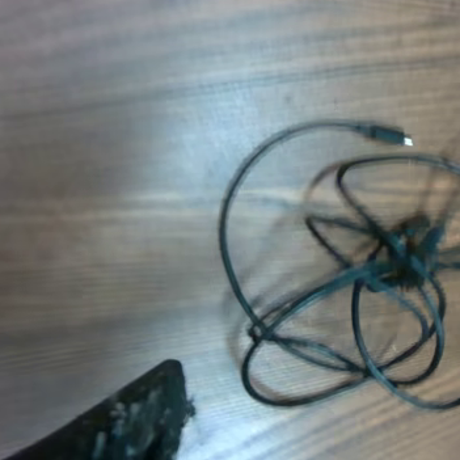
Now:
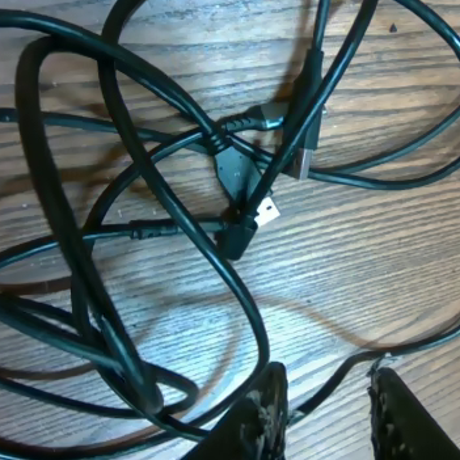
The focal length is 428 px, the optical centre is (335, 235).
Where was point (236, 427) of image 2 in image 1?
on the gripper
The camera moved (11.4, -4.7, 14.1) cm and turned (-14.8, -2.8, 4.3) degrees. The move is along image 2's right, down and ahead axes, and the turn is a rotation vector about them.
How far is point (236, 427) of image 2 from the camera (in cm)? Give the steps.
Same point in image 1: it moves with the camera, so can't triangulate
Depth ≈ 6.4 cm
